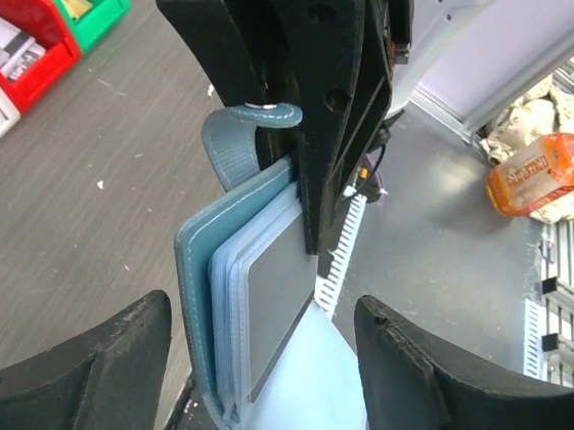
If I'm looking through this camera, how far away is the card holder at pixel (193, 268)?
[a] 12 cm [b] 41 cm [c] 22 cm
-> [a] 12 cm
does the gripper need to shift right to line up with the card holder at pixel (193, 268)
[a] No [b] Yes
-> [a] No
